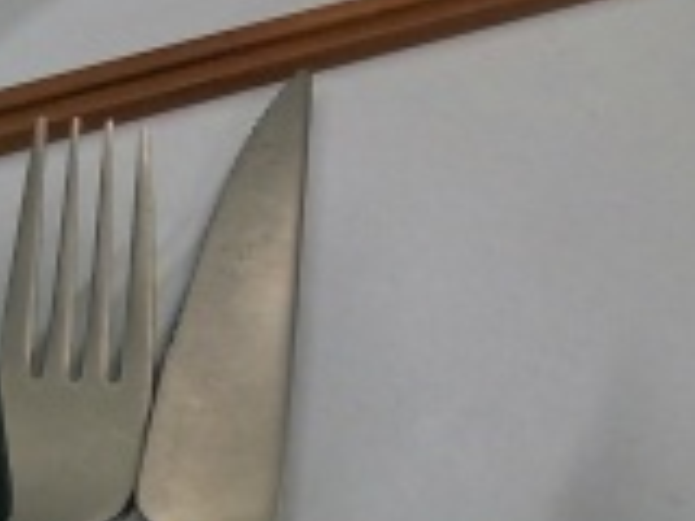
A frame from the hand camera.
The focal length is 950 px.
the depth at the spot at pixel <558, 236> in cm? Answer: Roughly 18.1cm.
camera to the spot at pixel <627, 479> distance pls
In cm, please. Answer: Approximately 14.9cm.
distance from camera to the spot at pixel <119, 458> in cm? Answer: That's 14.0cm.
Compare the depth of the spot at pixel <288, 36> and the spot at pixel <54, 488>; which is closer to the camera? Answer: Pretty sure it's the spot at pixel <54, 488>.
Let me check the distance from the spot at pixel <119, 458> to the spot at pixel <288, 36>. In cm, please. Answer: I'd say 10.1cm.
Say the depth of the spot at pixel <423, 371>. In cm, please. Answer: Around 15.8cm.
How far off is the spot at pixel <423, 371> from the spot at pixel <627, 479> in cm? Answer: About 3.7cm.
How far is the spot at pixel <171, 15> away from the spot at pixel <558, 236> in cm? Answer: I'd say 9.8cm.
